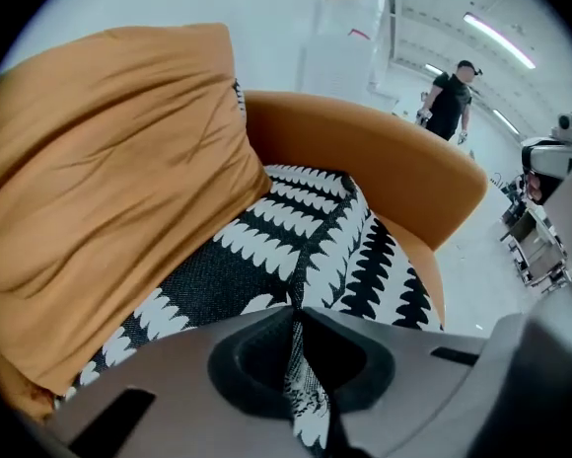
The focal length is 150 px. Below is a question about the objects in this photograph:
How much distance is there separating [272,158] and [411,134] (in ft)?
0.961

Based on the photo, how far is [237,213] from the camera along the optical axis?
0.705ft

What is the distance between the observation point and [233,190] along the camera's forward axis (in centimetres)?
20.0

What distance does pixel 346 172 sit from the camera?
271 mm

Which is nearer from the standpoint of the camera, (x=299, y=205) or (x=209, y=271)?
(x=209, y=271)

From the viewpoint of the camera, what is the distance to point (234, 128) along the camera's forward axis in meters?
0.192

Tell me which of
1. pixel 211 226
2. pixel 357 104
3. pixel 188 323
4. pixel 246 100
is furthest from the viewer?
pixel 246 100

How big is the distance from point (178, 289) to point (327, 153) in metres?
0.324

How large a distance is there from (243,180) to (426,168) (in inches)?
11.91

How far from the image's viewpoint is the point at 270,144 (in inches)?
12.82

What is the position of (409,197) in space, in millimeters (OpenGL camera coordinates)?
(229, 60, -225)

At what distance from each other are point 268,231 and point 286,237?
2.6 centimetres

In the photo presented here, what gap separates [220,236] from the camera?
0.192 metres

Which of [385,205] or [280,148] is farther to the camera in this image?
[280,148]

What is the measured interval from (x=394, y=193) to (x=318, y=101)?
23.5 cm

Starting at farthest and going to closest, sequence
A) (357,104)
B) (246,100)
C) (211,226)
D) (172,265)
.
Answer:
(246,100) → (357,104) → (211,226) → (172,265)

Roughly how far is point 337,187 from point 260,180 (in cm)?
14.8

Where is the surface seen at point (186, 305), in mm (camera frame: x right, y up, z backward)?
(-106, -80, -132)

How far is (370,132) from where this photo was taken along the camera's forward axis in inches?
8.21

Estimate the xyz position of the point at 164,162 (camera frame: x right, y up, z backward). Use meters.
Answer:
(-0.125, 0.069, -0.123)

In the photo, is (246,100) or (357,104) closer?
(357,104)

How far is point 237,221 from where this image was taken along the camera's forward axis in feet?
0.691

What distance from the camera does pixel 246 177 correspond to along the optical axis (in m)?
0.218
